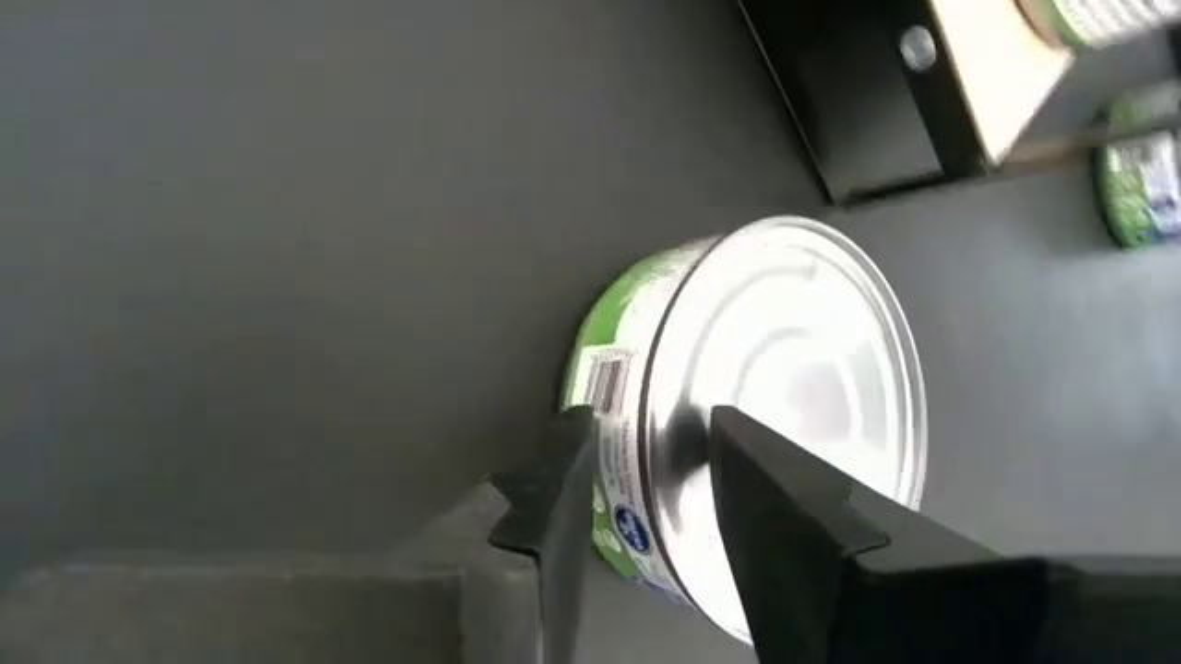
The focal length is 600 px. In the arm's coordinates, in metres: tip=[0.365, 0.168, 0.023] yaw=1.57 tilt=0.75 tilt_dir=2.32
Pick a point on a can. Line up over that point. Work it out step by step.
Can: pixel (748, 321)
Going straight down, the gripper lands at: (651, 442)
Gap right in the image ≈ 0.020 m
Gap up in the image ≈ 0.023 m
Image right, in the arm's axes = (cos(yaw), sin(yaw)) = (cos(1.57), sin(1.57)) = (0.001, 1.000)
Image up, in the arm's axes = (-sin(yaw), cos(yaw)) = (-1.000, 0.001)
Move = gap right × image right + gap up × image up = 0.020 × (0.001, 1.000) + 0.023 × (-1.000, 0.001) = (-0.023, 0.020) m
New position = tip + move = (0.365, 0.168) + (-0.023, 0.020) = (0.342, 0.188) m
Length of the move = √((-0.023)² + 0.020²) = 0.030 m
Already lined up (within 0.02 m)? 0.030 ≥ 0.02, so no
